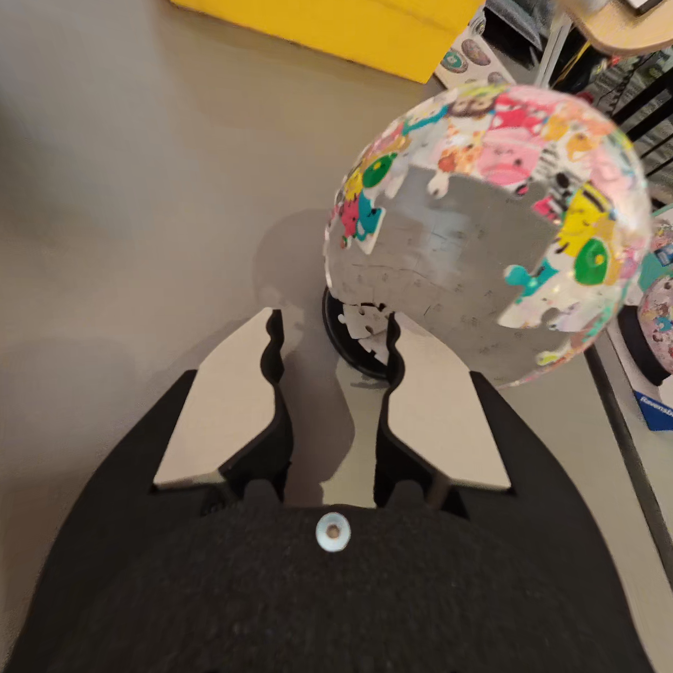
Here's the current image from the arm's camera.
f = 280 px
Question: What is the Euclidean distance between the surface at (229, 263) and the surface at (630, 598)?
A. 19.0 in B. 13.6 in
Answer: B

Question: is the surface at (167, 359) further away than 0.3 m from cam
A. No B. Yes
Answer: A

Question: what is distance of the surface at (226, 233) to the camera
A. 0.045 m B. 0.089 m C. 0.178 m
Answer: C

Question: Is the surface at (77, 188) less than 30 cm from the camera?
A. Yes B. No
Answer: A

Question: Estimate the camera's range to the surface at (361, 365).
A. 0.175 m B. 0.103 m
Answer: A

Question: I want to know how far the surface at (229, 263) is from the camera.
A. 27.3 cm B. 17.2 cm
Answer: B

